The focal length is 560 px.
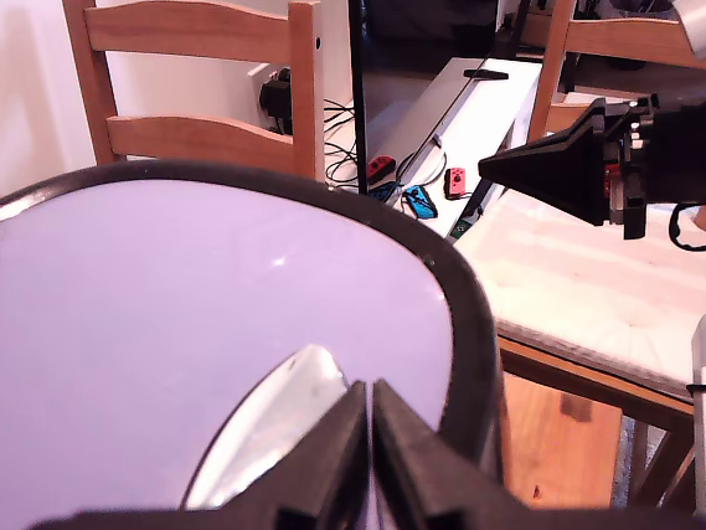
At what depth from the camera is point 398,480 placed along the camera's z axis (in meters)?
0.091

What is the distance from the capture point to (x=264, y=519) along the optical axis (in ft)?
0.187

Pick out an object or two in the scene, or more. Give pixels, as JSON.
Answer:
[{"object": "large metal button", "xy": [269, 427]}]

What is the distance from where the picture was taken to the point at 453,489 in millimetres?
83

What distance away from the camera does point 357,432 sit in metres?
0.106

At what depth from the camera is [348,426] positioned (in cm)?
10.5
